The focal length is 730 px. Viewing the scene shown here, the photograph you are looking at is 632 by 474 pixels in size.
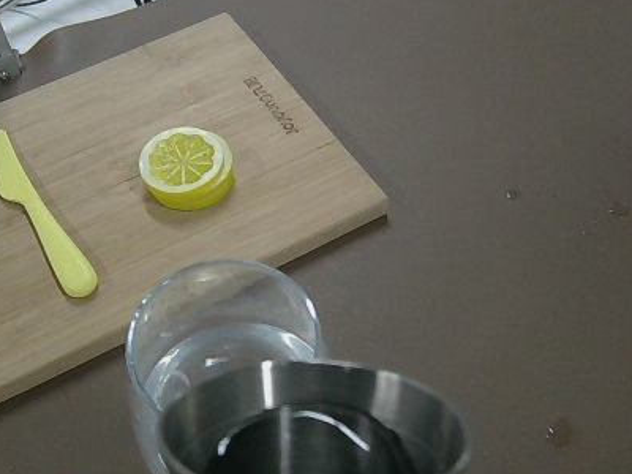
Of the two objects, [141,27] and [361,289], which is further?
[141,27]

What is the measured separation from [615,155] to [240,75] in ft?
0.901

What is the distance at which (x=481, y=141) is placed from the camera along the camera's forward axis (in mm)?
543

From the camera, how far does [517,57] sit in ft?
1.954

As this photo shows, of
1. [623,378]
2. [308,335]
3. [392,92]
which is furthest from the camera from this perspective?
[392,92]

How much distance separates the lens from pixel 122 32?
2.038 ft

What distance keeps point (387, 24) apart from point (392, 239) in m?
0.220

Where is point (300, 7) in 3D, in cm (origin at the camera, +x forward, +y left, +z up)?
(64.0, 1.3, 19.7)

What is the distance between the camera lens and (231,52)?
22.94 inches

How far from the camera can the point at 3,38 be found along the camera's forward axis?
0.562 metres

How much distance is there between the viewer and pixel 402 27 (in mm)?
620

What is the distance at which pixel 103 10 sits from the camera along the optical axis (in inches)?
31.30

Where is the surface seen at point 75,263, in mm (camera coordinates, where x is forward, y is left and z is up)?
(452, 152, -16)

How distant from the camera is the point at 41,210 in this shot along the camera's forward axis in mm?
479

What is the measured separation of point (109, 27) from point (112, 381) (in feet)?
1.096

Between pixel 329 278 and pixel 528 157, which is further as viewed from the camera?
pixel 528 157

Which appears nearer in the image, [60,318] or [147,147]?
[60,318]

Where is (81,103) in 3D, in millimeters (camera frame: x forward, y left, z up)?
(551, 179, 102)

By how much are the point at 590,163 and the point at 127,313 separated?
330mm

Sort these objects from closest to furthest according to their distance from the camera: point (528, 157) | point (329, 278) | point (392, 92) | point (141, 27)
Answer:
point (329, 278), point (528, 157), point (392, 92), point (141, 27)

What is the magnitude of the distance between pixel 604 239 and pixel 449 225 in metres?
0.097

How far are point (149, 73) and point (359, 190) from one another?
7.85 inches

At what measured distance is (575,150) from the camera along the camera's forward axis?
1.758 ft
